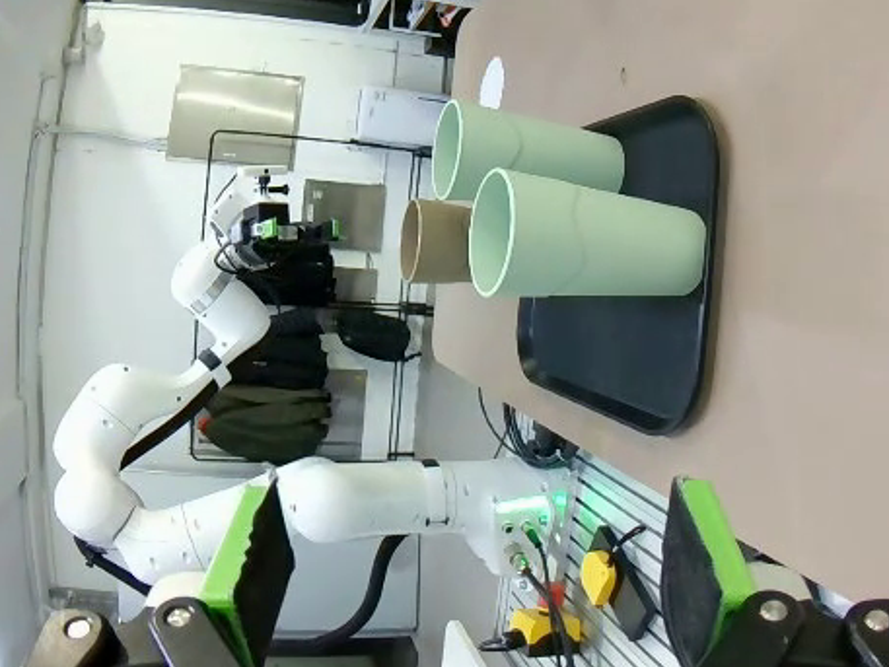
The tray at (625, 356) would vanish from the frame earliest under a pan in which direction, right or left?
Left
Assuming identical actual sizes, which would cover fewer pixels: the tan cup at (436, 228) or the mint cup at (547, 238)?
The tan cup
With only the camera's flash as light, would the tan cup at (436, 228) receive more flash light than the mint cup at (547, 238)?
No
